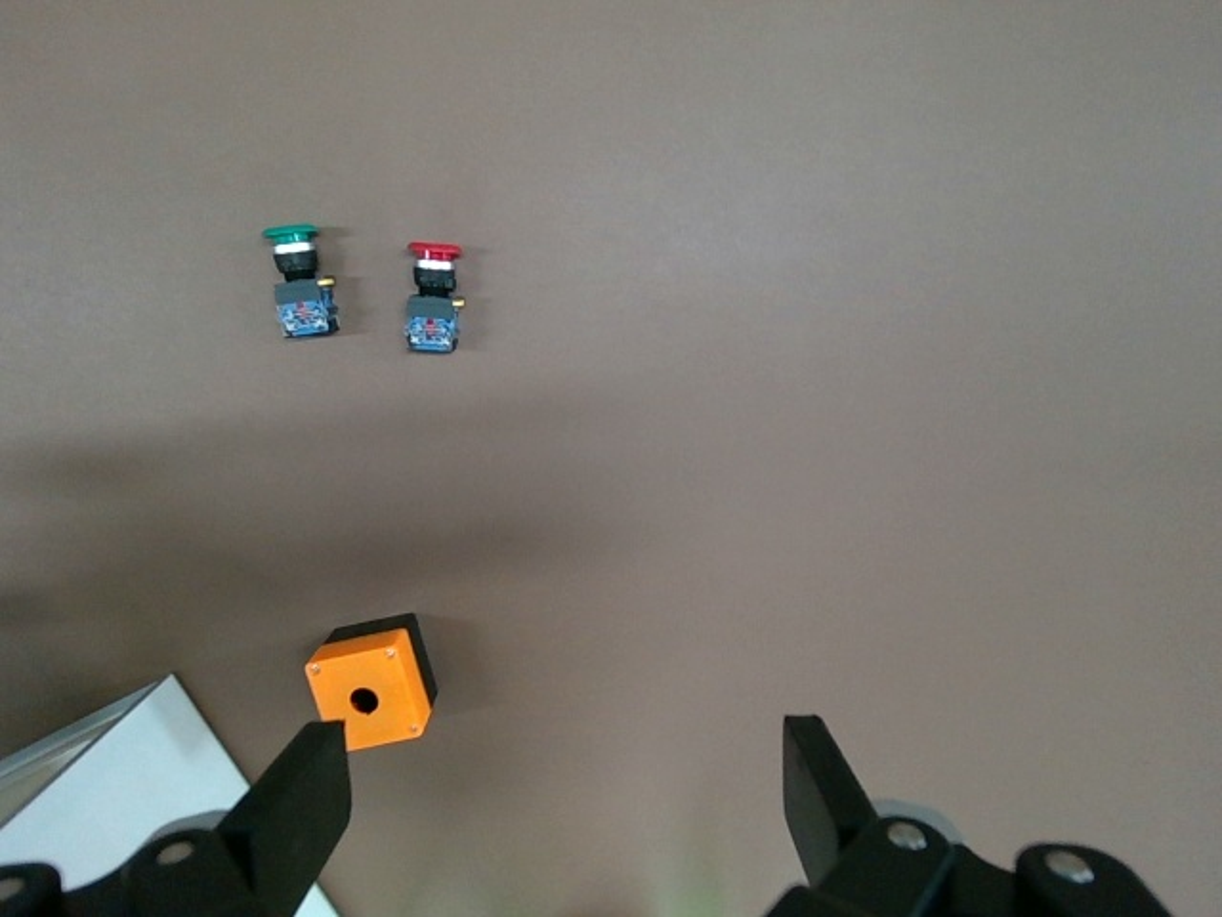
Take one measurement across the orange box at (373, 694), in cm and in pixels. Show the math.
Physical size ≈ 9.5 cm
Edge pixels: (359, 625), (383, 743)
Apparent size = √((383 - 359)² + (743 - 625)²) = 120 px
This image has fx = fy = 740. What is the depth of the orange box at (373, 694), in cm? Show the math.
Depth = focal length · physical size / apparent size = 740 · 9.5 / 120 = 58.6 cm
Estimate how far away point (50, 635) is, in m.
0.61
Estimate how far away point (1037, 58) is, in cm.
53.7
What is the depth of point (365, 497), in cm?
59.4
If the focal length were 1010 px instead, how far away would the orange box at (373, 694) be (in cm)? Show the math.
Depth = focal length · physical size / apparent size = 1010 · 9.5 / 120 = 80.0 cm
